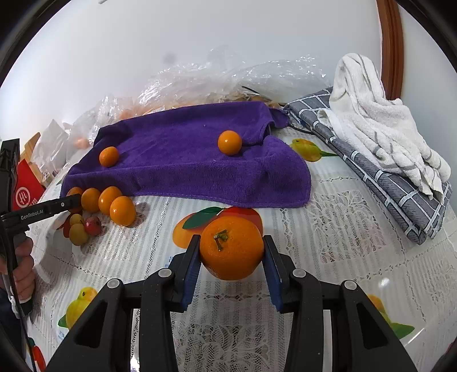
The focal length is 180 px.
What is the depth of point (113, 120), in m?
0.341
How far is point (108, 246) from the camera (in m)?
0.151
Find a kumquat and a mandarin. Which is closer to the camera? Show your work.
Kumquat: at (229, 142), depth: about 21.4 cm
Mandarin: at (108, 156), depth: about 24.0 cm
Comparison: 21.4 < 24.0
Answer: kumquat
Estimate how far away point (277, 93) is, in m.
0.322
